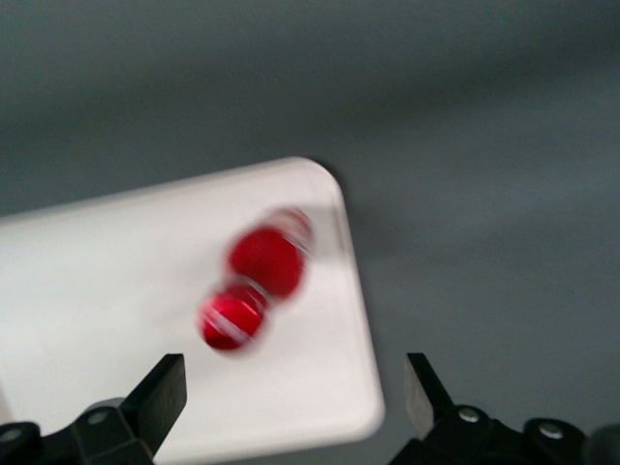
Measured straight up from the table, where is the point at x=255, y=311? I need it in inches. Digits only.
5.7

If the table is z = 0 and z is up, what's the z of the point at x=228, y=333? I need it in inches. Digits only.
5.8

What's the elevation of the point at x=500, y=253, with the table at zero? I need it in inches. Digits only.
0.0

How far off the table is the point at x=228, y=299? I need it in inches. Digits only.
5.7

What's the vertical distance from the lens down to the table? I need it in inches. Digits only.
12.3

